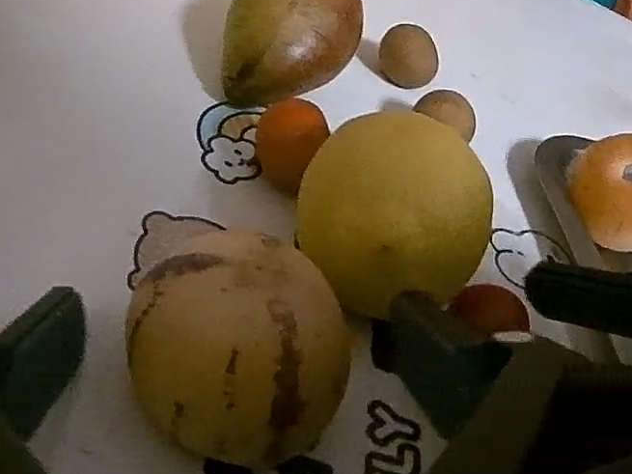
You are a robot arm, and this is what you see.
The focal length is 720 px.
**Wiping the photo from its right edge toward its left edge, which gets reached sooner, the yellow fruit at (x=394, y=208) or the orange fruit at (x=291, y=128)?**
The yellow fruit

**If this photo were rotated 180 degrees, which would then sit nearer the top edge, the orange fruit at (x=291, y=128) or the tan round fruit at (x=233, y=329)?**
The tan round fruit

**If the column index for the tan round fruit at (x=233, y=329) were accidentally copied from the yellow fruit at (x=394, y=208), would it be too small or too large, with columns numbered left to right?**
Too large

